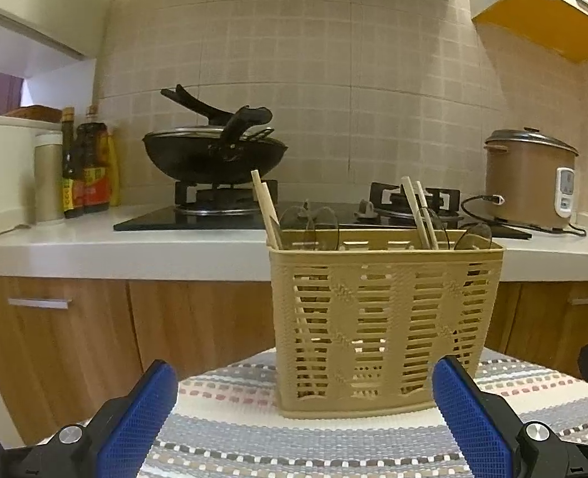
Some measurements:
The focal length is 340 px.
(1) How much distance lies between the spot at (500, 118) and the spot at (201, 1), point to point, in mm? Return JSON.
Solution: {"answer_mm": 1059}
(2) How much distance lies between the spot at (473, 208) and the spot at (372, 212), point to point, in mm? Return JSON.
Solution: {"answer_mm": 608}
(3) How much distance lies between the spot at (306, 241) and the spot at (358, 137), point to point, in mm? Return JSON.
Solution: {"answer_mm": 772}
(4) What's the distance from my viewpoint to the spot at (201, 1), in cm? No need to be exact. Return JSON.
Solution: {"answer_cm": 88}
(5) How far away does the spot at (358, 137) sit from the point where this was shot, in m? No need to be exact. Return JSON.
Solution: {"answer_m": 0.98}
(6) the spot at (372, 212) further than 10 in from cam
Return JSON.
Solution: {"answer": true}
